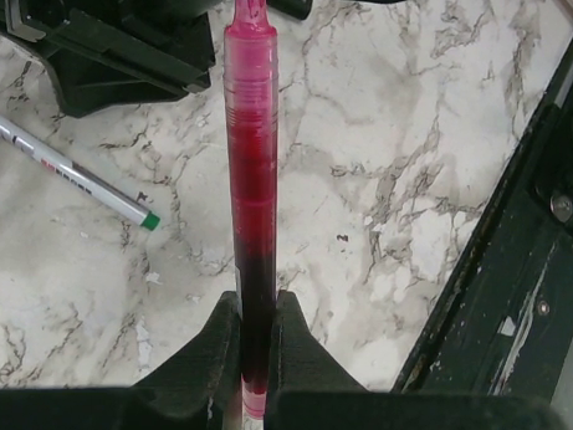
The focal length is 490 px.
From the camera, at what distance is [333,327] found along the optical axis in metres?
0.321

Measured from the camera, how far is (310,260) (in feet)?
1.059

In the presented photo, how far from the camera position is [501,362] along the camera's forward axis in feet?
1.253

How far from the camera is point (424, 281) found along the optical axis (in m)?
0.364

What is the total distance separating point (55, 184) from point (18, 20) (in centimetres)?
13.0

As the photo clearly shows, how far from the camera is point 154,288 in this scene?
27.4 centimetres

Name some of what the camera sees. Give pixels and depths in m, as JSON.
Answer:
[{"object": "slim red-pink pen", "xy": [252, 149], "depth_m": 0.092}, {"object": "black rail", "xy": [530, 224], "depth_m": 0.428}]

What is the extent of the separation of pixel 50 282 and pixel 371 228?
0.211m

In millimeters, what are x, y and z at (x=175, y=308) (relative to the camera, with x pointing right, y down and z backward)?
(-63, 54, -277)

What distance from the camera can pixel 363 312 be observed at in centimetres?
33.4

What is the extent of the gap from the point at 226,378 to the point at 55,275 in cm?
20.1

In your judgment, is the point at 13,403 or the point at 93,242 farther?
the point at 93,242

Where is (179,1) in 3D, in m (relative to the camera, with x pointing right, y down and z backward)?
(-0.037, -0.073, -0.172)

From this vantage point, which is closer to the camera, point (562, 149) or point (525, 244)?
point (525, 244)

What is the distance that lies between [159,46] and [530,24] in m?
0.435

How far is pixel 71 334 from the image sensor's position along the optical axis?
0.250 meters

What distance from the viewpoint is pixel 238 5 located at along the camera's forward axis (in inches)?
3.19

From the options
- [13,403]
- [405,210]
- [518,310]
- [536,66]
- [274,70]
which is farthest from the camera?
[536,66]
